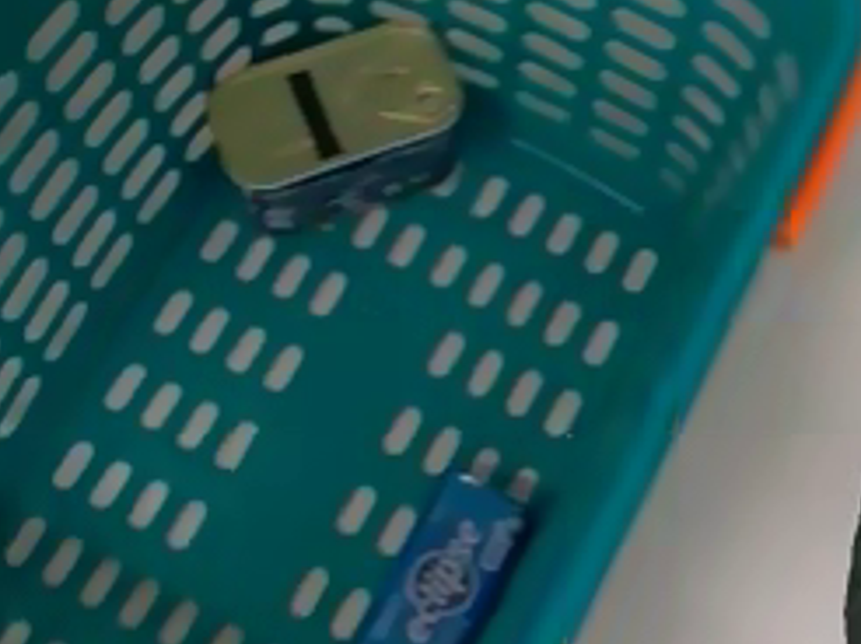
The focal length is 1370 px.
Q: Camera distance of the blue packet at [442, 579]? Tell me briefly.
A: 0.514 meters from the camera.
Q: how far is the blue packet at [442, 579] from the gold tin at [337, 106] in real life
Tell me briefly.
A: That's roughly 0.195 meters.
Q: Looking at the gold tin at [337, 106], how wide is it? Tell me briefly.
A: The gold tin at [337, 106]: about 0.067 meters.
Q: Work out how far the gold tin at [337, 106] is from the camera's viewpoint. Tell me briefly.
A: It's 0.556 meters away.
